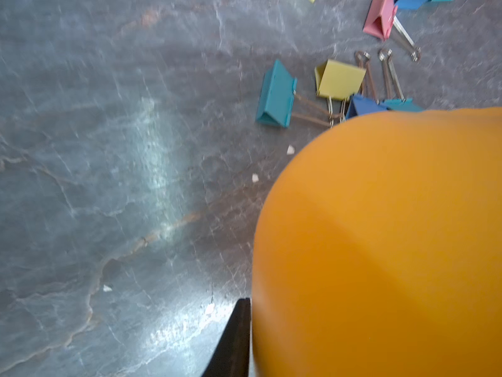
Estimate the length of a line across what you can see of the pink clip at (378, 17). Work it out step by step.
Actual size ~ 3.4 cm
Edges: (367, 14), (393, 21)
Size in pixels = sqrt((393 - 367)**2 + (21 - 14)**2) = 27 px
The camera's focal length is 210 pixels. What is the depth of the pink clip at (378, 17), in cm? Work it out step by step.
Distance from the camera = focal length * actual size / size in pixels = 210 * 3.4 / 27 = 26.4 cm
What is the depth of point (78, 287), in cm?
15.5
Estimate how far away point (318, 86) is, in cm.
23.1
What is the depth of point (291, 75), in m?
0.23
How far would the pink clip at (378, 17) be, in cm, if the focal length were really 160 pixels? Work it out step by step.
Distance from the camera = focal length * actual size / size in pixels = 160 * 3.4 / 27 = 20.1 cm
